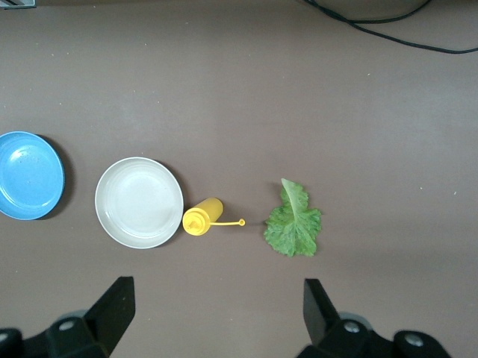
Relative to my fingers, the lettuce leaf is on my right.
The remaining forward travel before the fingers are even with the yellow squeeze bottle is 31 cm.
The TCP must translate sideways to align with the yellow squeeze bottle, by 5 cm to the left.
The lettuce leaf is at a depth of 59 cm.
